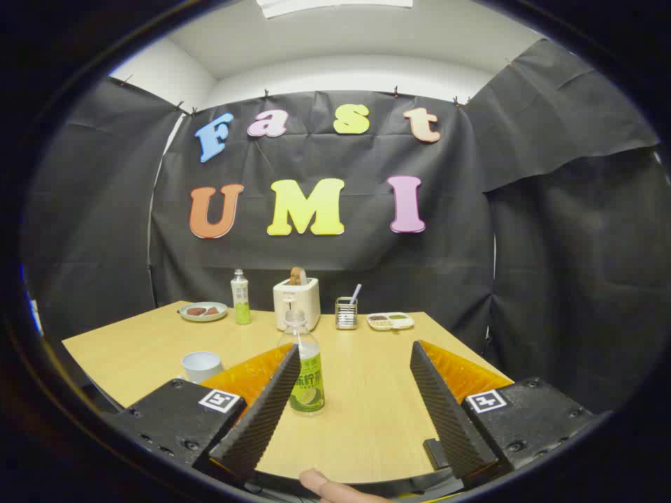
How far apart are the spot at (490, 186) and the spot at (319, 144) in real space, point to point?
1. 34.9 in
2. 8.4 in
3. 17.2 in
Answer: 1
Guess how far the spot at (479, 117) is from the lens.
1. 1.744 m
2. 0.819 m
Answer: 2
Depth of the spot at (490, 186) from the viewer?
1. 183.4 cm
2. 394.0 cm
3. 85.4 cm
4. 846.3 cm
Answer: 3
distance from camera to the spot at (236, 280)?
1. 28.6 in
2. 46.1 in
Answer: 1
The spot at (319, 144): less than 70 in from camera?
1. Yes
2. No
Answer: 1
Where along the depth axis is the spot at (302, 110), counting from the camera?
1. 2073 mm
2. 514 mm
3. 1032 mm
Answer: 3
